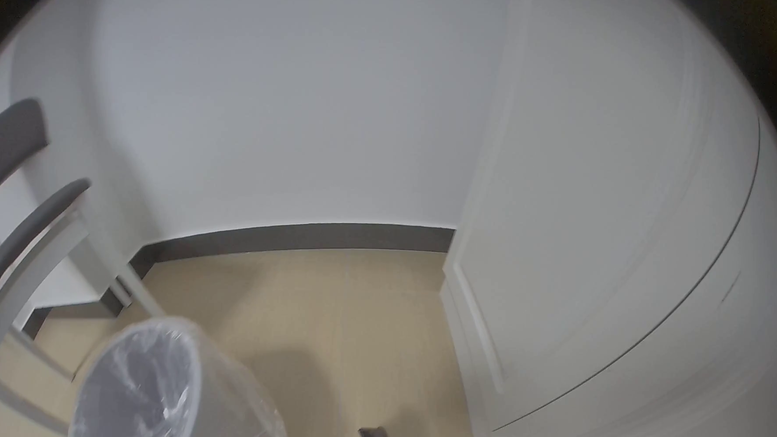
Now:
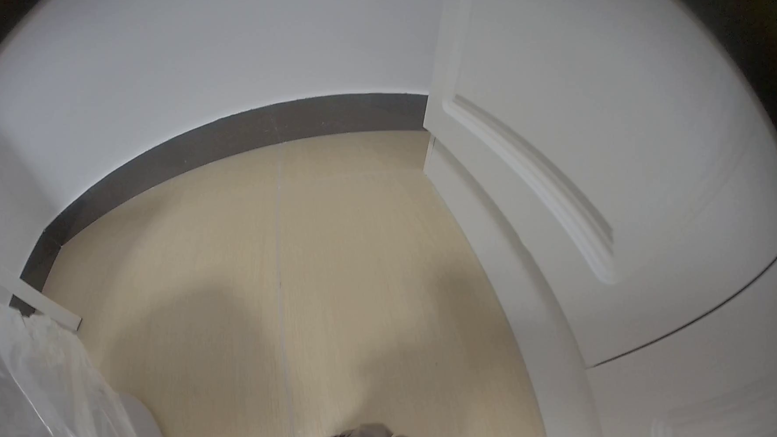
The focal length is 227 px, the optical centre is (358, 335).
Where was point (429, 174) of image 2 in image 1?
[442, 297]
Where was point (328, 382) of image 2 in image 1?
[361, 415]
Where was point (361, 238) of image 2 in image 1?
[391, 339]
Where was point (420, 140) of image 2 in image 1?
[444, 262]
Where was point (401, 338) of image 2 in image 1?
[403, 400]
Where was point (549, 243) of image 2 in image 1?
[481, 365]
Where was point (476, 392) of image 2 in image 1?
[438, 436]
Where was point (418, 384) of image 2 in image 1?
[407, 425]
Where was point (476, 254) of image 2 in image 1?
[457, 358]
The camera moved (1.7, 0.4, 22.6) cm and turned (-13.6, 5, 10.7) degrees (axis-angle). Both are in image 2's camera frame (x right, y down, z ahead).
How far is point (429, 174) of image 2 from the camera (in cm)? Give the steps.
Match in image 1: (442, 297)
Lens distortion: too large to triangulate
Estimated depth ≈ 33.9 cm
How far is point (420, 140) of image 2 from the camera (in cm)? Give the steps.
Match in image 1: (444, 262)
Lens distortion: too large to triangulate
Estimated depth ≈ 41.1 cm
